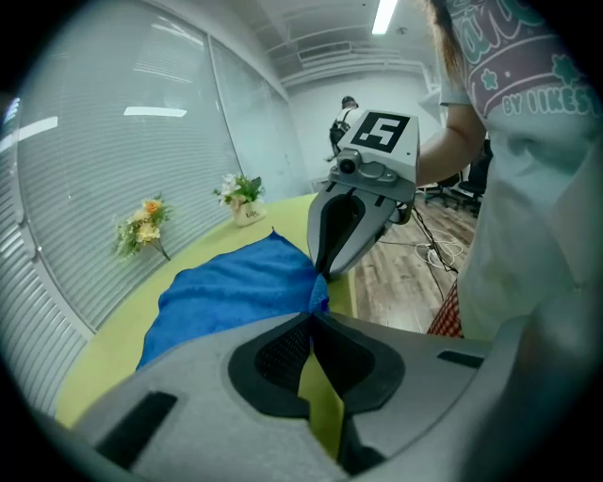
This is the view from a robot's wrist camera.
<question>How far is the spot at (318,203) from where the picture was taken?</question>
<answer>The depth is 6.7 in.</answer>
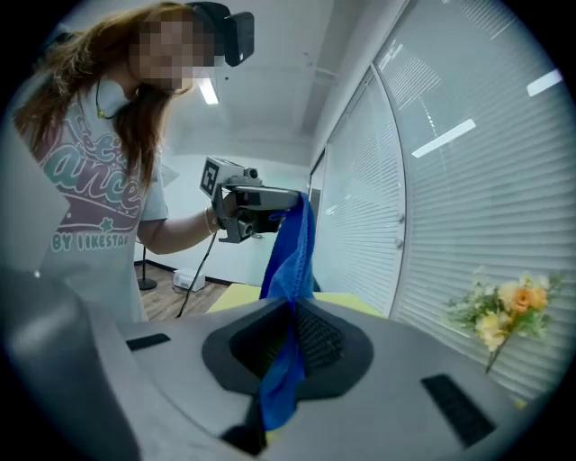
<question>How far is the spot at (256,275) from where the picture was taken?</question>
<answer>The depth is 84.4 in.</answer>
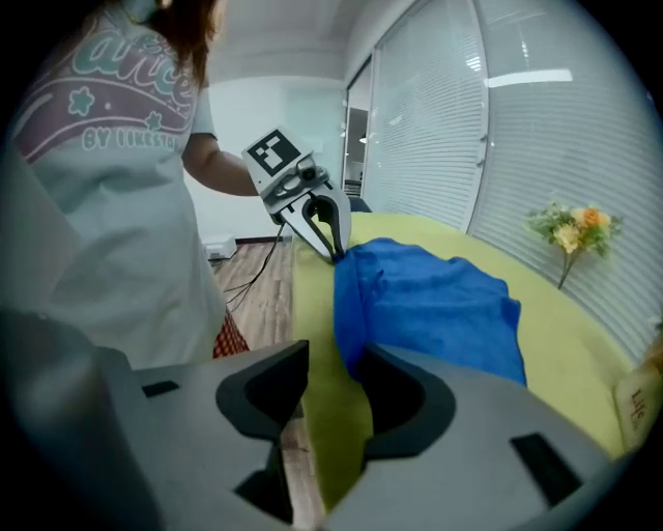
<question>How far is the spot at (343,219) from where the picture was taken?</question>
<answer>The depth is 8.1 in.</answer>
